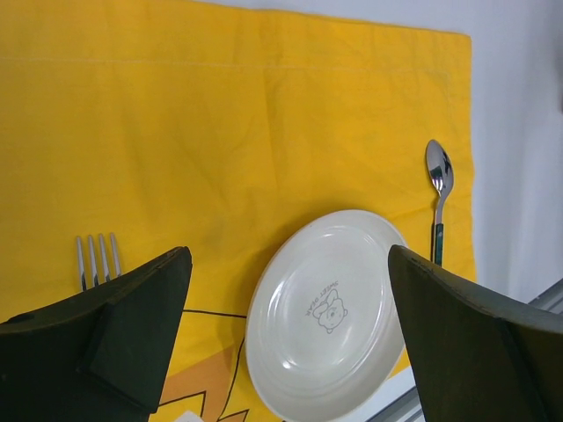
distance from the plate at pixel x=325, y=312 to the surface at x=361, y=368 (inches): 3.3
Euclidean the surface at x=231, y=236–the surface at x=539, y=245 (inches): 22.3
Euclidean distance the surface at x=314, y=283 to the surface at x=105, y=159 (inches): 7.8
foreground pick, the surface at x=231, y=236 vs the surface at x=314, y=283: surface at x=231, y=236
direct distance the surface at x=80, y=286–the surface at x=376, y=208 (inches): 10.5
